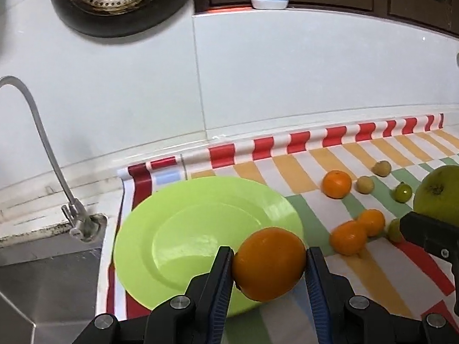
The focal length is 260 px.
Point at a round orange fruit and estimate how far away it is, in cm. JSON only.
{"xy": [270, 264], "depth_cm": 10.1}
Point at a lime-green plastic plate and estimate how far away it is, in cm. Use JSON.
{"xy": [170, 235], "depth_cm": 29.8}
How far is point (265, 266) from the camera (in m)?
0.101
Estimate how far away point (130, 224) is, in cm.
29.1
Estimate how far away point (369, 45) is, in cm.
40.7
